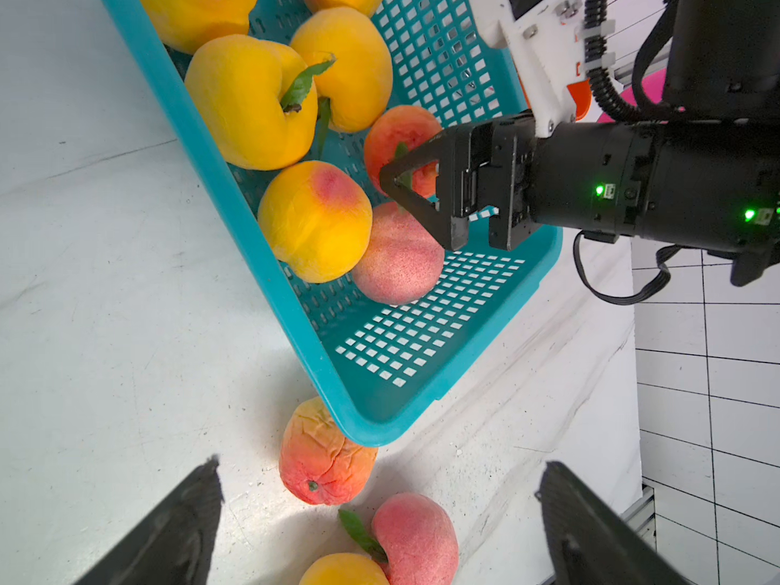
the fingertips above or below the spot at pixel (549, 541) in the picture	Above
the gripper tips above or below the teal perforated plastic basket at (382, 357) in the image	Below
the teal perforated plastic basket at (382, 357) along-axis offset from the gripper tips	6 inches
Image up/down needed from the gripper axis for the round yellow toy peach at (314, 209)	Up
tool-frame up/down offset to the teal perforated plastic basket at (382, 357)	Down: 3 inches
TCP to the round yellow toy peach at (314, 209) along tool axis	6 inches
